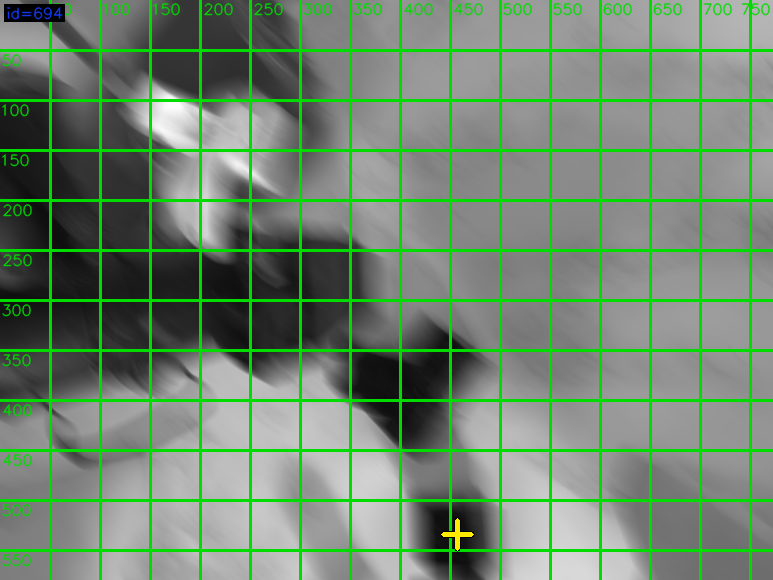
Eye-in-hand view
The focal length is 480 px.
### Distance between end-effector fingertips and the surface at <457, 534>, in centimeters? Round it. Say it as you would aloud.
Fifteen centimetres

